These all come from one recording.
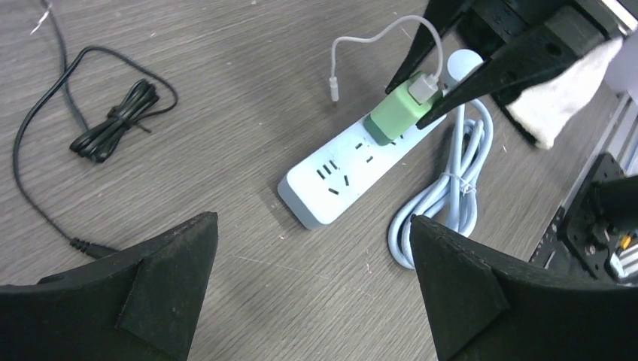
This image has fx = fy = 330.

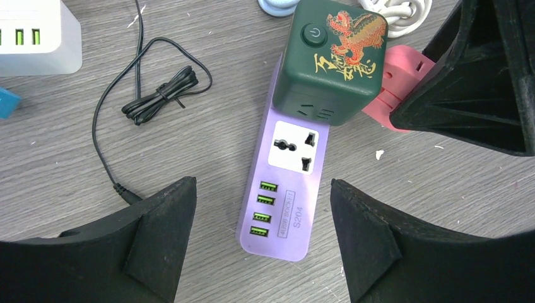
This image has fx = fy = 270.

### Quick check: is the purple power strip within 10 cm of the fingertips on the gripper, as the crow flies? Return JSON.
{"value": true}

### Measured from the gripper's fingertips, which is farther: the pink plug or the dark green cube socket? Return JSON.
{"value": "pink plug"}

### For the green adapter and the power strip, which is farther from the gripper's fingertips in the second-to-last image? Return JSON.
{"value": "green adapter"}

